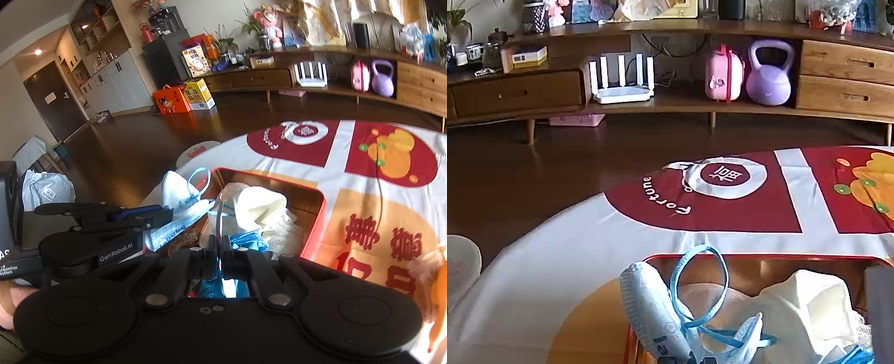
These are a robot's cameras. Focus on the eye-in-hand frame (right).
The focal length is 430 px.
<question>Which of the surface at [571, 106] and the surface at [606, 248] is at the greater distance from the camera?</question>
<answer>The surface at [571, 106].</answer>
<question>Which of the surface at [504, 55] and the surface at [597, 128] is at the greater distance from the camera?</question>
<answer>The surface at [597, 128].</answer>
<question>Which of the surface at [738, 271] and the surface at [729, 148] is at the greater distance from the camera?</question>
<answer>The surface at [729, 148].</answer>
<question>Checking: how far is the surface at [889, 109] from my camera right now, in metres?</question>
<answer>Approx. 1.62 meters.</answer>
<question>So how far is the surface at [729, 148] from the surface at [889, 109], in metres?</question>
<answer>Approx. 0.71 meters.</answer>
